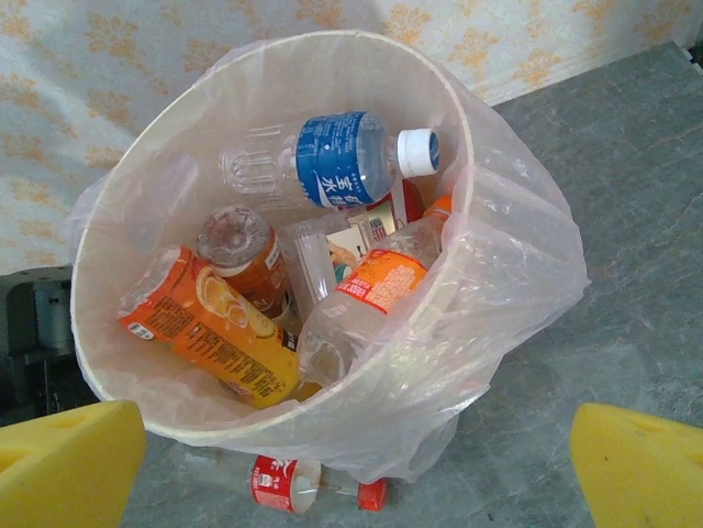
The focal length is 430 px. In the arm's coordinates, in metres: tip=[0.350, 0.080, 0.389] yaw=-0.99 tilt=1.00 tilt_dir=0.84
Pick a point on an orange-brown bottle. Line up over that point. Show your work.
Orange-brown bottle: at (236, 248)
Going straight down, the gripper lands at: (508, 473)
Offset right in the picture: about -0.144 m
Offset up in the picture: about 0.141 m
Picture right, in the arm's axes = (cos(yaw), sin(yaw)) = (cos(-0.99), sin(-0.99)) = (0.549, -0.836)
Picture up, in the arm's axes = (-sin(yaw), cos(yaw)) = (0.836, 0.549)
Move = offset right * picture right + offset up * picture up = -0.144 * (0.549, -0.836) + 0.141 * (0.836, 0.549) = (0.039, 0.198) m
Target = tip + move = (0.350, 0.080) + (0.039, 0.198) = (0.389, 0.278) m
Distance to move = sqrt(0.039^2 + 0.198^2) = 0.202 m
Lined up to begin with (within 0.02 m)? 0.202 >= 0.02, so no
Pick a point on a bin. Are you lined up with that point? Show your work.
Bin: at (483, 319)
Going straight down, the gripper lands at: (508, 473)
Offset right in the picture: about 0.020 m (as if seen from straight overhead; perspective puts the point's pixel left of the landing spot)
Offset up in the picture: about 0.058 m
Picture right, in the arm's axes = (cos(yaw), sin(yaw)) = (cos(-0.99), sin(-0.99)) = (0.549, -0.836)
Picture up, in the arm's axes = (-sin(yaw), cos(yaw)) = (0.836, 0.549)
Move = offset right * picture right + offset up * picture up = 0.020 * (0.549, -0.836) + 0.058 * (0.836, 0.549) = (0.059, 0.015) m
Target = tip + move = (0.350, 0.080) + (0.059, 0.015) = (0.409, 0.095) m
Distance to move = sqrt(0.059^2 + 0.015^2) = 0.061 m
Lined up (within 0.02 m)? 0.061 >= 0.02, so no
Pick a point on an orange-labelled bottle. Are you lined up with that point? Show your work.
Orange-labelled bottle: at (209, 325)
Going straight down, the gripper lands at: (508, 473)
Offset right in the picture: about -0.153 m
Offset up in the picture: about 0.082 m
Picture right, in the arm's axes = (cos(yaw), sin(yaw)) = (cos(-0.99), sin(-0.99)) = (0.549, -0.836)
Picture up, in the arm's axes = (-sin(yaw), cos(yaw)) = (0.836, 0.549)
Move = offset right * picture right + offset up * picture up = -0.153 * (0.549, -0.836) + 0.082 * (0.836, 0.549) = (-0.015, 0.173) m
Target = tip + move = (0.350, 0.080) + (-0.015, 0.173) = (0.335, 0.253) m
Distance to move = sqrt((-0.015)^2 + 0.173^2) = 0.174 m
Lined up (within 0.02 m)? 0.174 >= 0.02, so no
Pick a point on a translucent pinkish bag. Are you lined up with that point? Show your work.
Translucent pinkish bag: at (527, 237)
Going straight down, the gripper lands at: (508, 473)
Offset right in the picture: about 0.047 m
Offset up in the picture: about 0.091 m
Picture right, in the arm's axes = (cos(yaw), sin(yaw)) = (cos(-0.99), sin(-0.99)) = (0.549, -0.836)
Picture up, in the arm's axes = (-sin(yaw), cos(yaw)) = (0.836, 0.549)
Move = offset right * picture right + offset up * picture up = 0.047 * (0.549, -0.836) + 0.091 * (0.836, 0.549) = (0.102, 0.011) m
Target = tip + move = (0.350, 0.080) + (0.102, 0.011) = (0.452, 0.091) m
Distance to move = sqrt(0.102^2 + 0.011^2) = 0.103 m
Lined up (within 0.02 m)? 0.103 >= 0.02, so no
